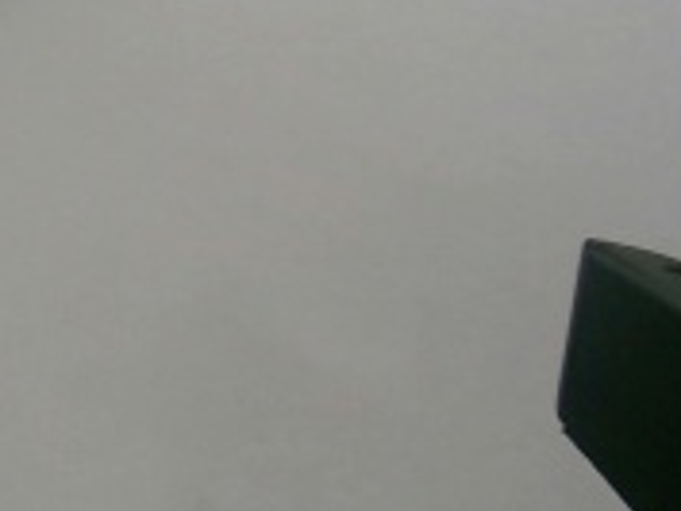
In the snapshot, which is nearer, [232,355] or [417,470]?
[417,470]

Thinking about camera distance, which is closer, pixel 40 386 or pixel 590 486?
pixel 590 486

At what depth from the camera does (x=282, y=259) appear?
0.797 feet

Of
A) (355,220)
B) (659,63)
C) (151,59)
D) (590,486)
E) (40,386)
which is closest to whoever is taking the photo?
(590,486)

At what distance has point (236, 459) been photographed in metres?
0.21

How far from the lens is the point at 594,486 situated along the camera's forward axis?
7.87 inches

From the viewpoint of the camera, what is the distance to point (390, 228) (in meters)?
0.25

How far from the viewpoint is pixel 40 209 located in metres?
0.26

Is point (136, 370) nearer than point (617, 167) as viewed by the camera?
Yes

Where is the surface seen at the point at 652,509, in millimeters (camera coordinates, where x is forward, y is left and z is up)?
(88, -30, -25)

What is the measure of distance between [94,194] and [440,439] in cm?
13.4

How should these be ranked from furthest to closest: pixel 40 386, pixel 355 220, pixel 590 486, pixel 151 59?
pixel 151 59 > pixel 355 220 > pixel 40 386 > pixel 590 486

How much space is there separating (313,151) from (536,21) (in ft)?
0.30

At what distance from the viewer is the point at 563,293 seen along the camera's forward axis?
0.758 feet

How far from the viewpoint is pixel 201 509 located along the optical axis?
19.9 centimetres

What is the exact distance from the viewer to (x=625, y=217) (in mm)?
245

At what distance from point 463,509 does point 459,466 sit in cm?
1.0

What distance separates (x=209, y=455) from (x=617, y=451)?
0.13m

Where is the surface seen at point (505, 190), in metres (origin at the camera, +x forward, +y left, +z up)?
(0.253, -0.046, 0.019)

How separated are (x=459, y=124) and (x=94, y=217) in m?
0.12

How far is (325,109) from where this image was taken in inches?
10.99

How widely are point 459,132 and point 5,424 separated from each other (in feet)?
0.53

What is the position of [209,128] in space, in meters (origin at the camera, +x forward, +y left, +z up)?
(0.277, 0.044, 0.043)
